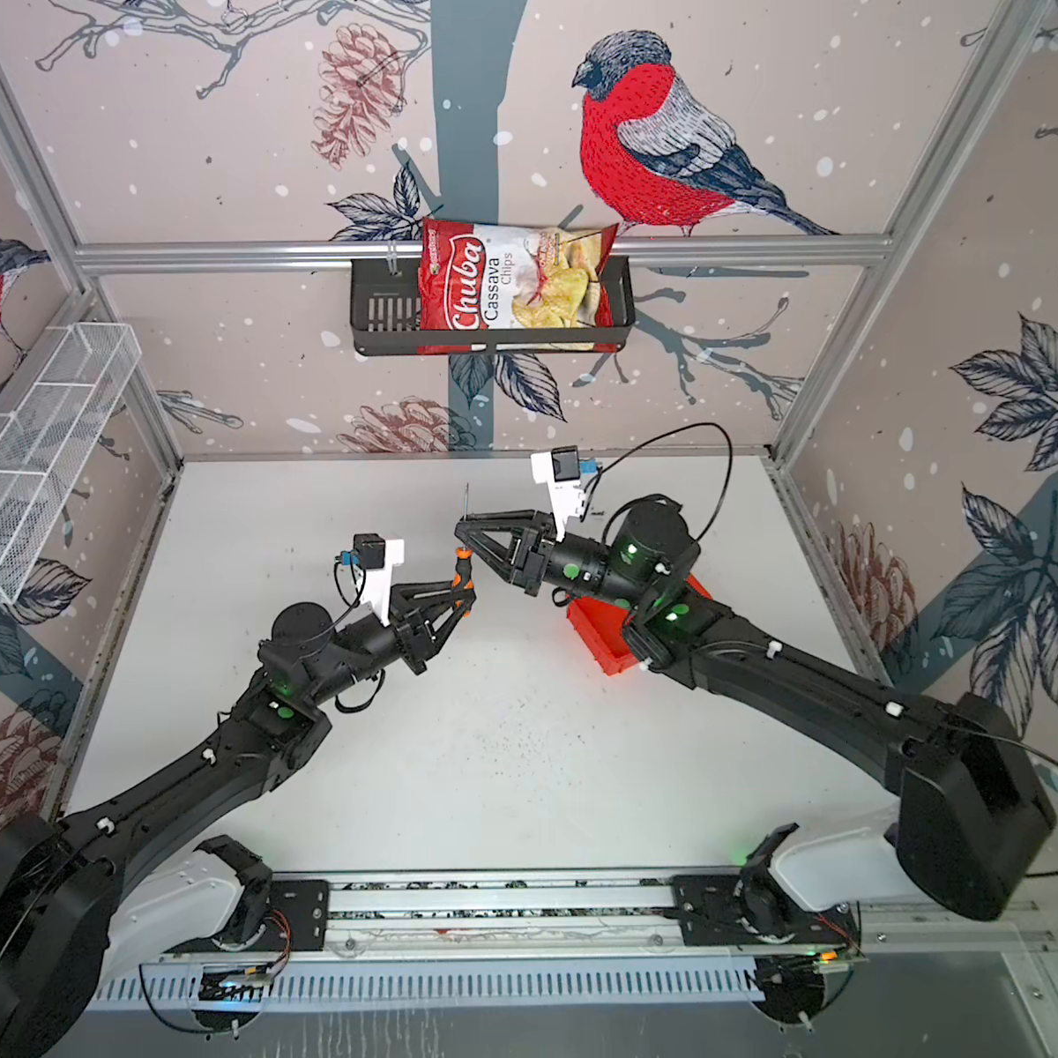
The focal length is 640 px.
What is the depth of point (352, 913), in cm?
76.2
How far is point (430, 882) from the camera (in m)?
0.78
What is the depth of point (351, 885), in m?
0.78
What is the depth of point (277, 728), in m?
0.60
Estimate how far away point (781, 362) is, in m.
1.12
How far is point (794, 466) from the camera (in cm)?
126.0
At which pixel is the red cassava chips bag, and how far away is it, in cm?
(502, 278), 88.8 cm
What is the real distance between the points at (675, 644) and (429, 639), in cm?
24.4
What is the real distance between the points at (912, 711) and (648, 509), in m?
0.25
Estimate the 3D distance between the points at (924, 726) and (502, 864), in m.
0.54
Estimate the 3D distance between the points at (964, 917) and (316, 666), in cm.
52.1
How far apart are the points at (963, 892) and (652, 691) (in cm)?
50.0
